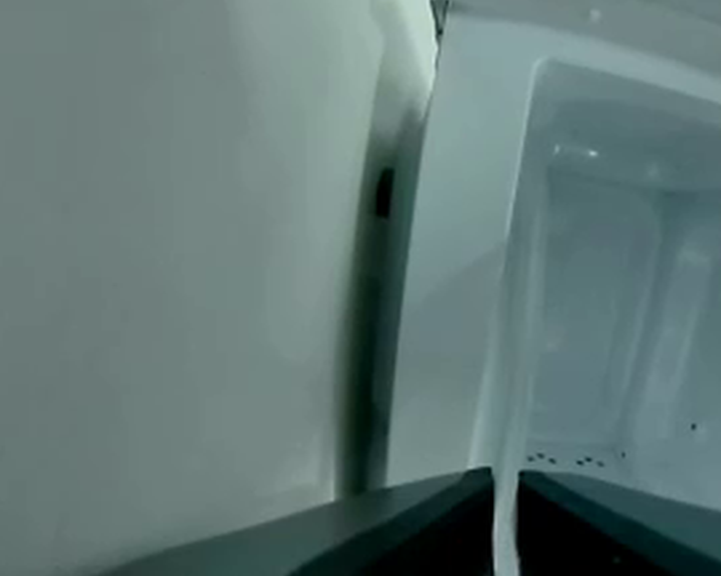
> Estimate, in the real 3D scene, the distance from the surface at <551, 441> to the surface at <439, 444>. Answer in m. Tell me briefly.
Around 0.307 meters, point to point.
> The surface at <345, 252> is how far from the camera (m)? Tell me briefly.
Close to 0.128 meters.
> Does the camera see the surface at <719, 164> at a greater distance than the surface at <551, 441>?
no
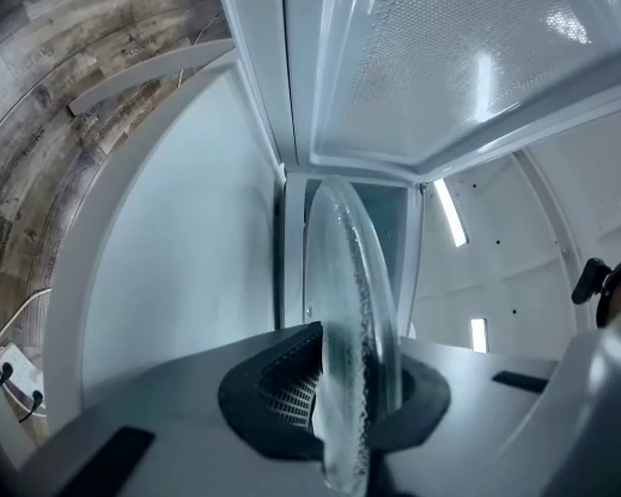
> Estimate, in the real 3D scene, the distance from the surface at <460, 337> to the surface at <296, 136>. Answer in m. Tell me briefly.
Around 4.009 meters, point to point.
> The surface at <424, 269> is how far from the camera (m)? Tell me briefly.
Close to 3.695 meters.
> Does the camera see the surface at <296, 136> at a greater distance than the surface at <278, 86>?
yes
